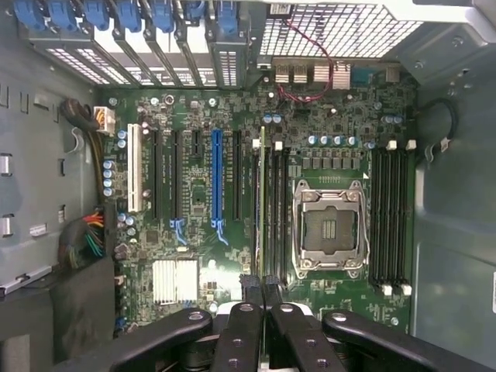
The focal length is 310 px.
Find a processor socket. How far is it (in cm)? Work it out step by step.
Location: (329, 228)
Endpoints: (330, 190), (330, 270)
Span in pixels = 270 - 190 = 80 px
Real span ≈ 8.3 cm
Depth = focal length * real span / span in pixels = 310 * 8.3 / 80 = 32.2 cm
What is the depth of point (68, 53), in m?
0.219
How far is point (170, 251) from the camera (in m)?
0.315
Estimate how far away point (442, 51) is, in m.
0.220
